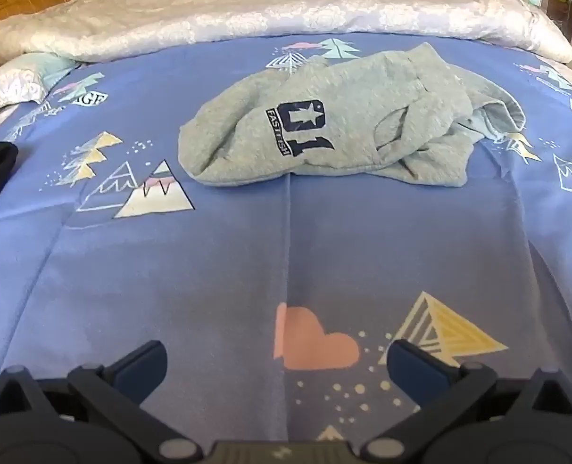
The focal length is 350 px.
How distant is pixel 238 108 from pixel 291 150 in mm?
87

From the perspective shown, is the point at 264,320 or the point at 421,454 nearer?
the point at 421,454

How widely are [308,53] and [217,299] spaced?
23.14 inches

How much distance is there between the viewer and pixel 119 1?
1164 mm

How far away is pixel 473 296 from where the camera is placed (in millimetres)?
233

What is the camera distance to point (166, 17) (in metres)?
0.835

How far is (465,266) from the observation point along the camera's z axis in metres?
0.254

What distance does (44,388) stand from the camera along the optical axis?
7.4 cm

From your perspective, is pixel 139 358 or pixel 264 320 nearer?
pixel 139 358

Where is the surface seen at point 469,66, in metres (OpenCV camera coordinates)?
(0.382, -0.356, 0.610)

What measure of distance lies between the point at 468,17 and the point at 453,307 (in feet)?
2.829

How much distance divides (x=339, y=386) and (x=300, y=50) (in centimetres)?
67.6

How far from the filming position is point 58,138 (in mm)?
493

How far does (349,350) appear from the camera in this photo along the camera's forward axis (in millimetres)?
211

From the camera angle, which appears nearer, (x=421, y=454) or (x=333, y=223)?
(x=421, y=454)

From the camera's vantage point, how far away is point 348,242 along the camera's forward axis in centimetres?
28.1

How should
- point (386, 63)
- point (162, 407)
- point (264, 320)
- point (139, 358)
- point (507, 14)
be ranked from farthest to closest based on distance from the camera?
1. point (507, 14)
2. point (386, 63)
3. point (264, 320)
4. point (162, 407)
5. point (139, 358)

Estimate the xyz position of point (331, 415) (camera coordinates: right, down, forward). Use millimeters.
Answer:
(26, 103, 179)

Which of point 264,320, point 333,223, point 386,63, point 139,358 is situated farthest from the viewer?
point 386,63

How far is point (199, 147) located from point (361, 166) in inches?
6.40

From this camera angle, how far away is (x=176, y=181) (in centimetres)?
36.4

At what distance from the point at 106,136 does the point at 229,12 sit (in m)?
0.531

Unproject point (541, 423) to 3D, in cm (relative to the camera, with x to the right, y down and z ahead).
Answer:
(5.6, 4.0, 5.3)
